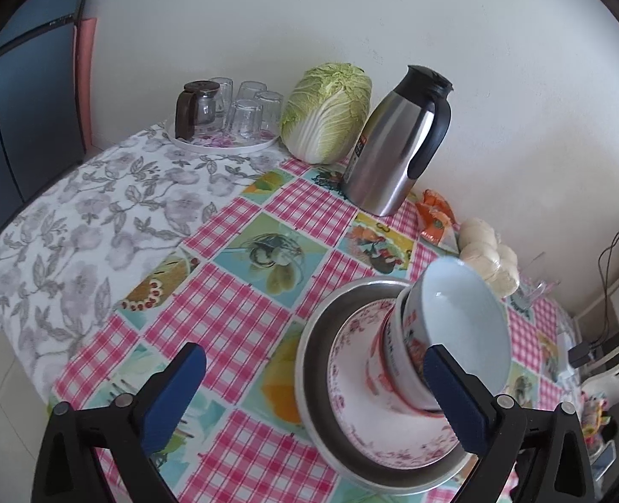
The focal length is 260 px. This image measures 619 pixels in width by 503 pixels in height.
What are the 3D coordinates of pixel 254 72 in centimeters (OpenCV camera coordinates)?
(-14.1, -46.4, 55.1)

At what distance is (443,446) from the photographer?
179 mm

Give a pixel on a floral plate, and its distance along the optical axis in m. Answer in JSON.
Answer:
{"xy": [351, 398], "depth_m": 0.212}

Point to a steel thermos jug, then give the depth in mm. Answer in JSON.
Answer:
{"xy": [392, 138], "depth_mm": 372}

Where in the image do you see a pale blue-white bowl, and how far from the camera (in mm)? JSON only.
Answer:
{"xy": [464, 308], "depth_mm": 188}

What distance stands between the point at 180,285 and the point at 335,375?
0.198m

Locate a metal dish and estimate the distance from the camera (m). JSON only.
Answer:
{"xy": [303, 376], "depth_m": 0.194}

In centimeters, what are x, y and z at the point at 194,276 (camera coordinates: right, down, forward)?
(-13.7, 2.8, 28.9)

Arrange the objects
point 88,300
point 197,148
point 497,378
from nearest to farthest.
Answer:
point 497,378 → point 88,300 → point 197,148

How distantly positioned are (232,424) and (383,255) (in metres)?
0.317

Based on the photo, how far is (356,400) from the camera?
0.213 m

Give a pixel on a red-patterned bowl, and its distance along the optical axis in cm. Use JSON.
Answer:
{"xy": [396, 351], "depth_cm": 16.4}

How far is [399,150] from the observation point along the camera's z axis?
1.240ft

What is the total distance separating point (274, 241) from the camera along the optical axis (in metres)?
0.358

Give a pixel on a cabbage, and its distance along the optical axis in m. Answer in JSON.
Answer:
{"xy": [329, 113], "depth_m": 0.399}

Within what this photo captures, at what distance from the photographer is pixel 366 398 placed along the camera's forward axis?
0.714 ft

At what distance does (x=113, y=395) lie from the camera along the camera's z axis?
172 mm

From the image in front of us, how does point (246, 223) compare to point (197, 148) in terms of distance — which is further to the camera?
point (197, 148)

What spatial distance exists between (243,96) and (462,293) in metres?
0.588

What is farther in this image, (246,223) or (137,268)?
(246,223)

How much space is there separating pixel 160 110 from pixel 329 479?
107.0cm

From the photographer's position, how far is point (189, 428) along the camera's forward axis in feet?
0.598

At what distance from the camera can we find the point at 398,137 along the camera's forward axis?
36.6cm
